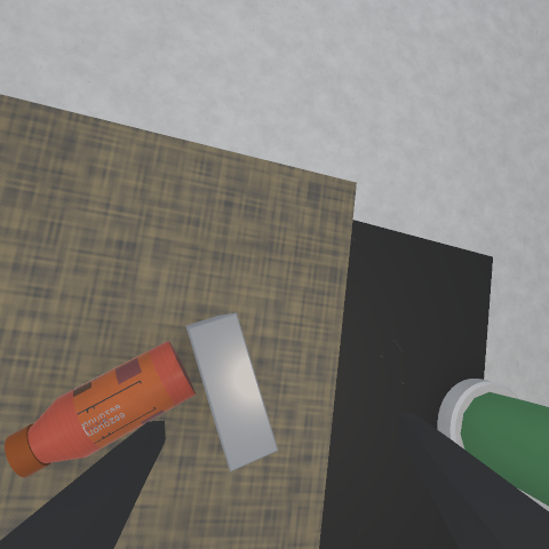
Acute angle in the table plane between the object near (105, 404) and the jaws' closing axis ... 26 degrees
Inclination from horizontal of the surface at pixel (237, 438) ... 0 degrees
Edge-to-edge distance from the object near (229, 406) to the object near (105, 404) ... 0.7 centimetres
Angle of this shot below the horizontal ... 75 degrees
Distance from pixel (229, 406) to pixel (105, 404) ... 9.9 centimetres
